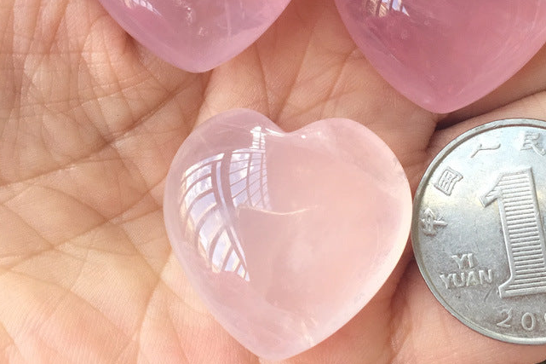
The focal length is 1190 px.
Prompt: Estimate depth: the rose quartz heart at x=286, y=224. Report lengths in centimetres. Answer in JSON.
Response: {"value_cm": 12.4}

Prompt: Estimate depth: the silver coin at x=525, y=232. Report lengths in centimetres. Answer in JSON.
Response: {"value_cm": 13.2}

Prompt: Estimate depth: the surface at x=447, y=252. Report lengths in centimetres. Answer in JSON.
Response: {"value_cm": 13.2}

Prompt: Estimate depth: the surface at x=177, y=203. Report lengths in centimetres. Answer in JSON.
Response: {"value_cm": 12.5}

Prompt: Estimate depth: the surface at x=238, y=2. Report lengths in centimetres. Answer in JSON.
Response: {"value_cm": 12.9}

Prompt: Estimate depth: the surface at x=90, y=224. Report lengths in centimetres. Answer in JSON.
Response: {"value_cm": 13.1}

